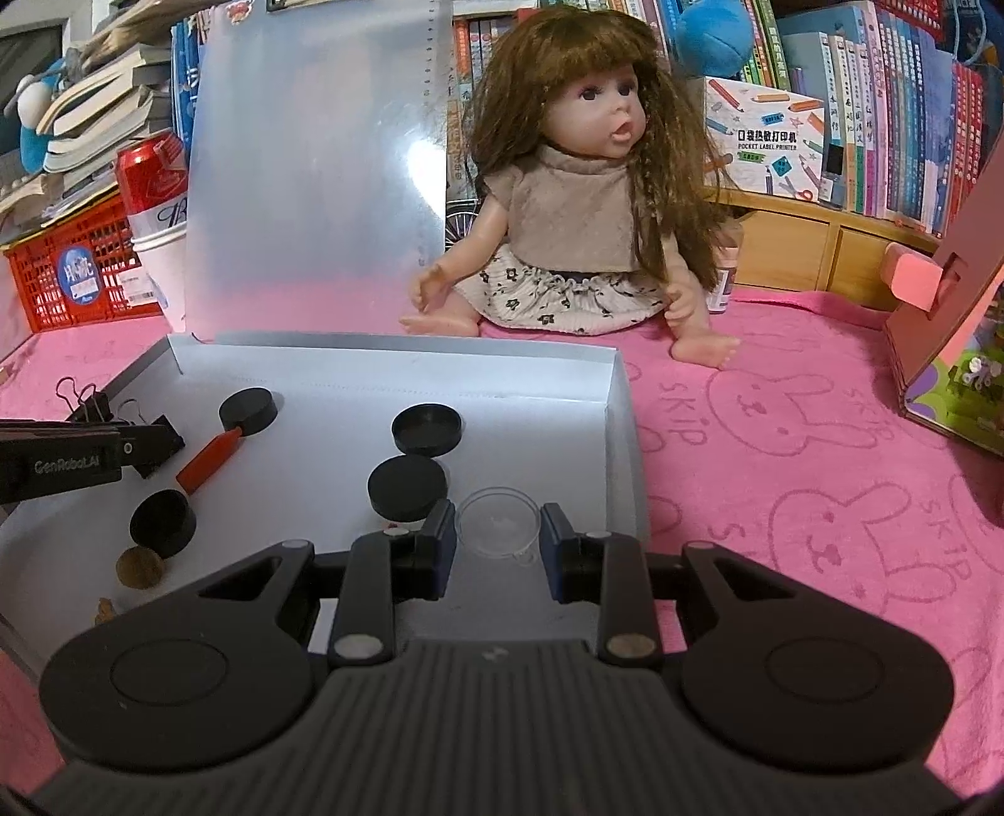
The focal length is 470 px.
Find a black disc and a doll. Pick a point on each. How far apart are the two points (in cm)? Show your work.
Black disc: at (406, 486), depth ≈ 19.4 cm
Doll: at (594, 230), depth ≈ 29.2 cm
Offset across the image ≈ 18.1 cm
Depth offset = 29.2 − 19.4 = 9.8 cm
Distance = √(offset across the image² + depth offset²) = √(18.1² + 9.8²) = 20.6 cm
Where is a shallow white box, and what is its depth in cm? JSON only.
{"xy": [549, 420], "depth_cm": 23.2}
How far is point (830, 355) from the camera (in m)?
0.288
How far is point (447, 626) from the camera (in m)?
0.147
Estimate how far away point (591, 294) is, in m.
0.327
